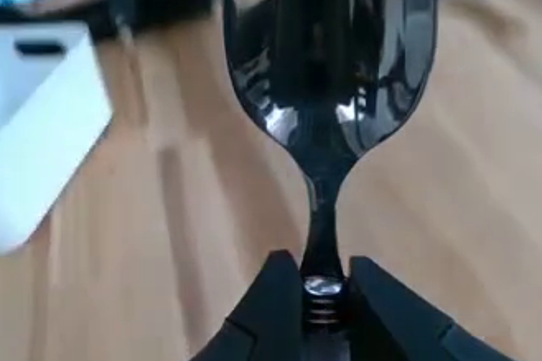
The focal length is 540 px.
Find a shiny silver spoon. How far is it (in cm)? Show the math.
Location: (330, 5)
Edges: (236, 91), (422, 91)
Span in pixels = 422 - 236 = 186 px
Real span ≈ 3.7 cm
Depth = focal length * real span / span in pixels = 540 * 3.7 / 186 = 10.7 cm
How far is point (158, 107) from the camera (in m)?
0.49
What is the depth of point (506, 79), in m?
0.44
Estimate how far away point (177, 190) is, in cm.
41.1
